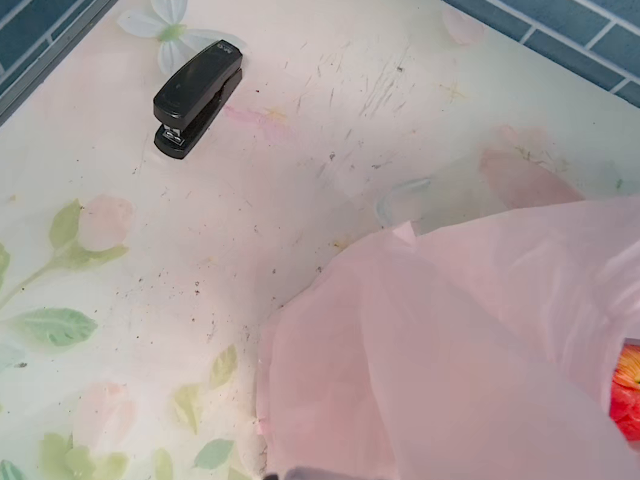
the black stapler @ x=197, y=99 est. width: 0.053 m
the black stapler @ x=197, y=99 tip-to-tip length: 0.108 m
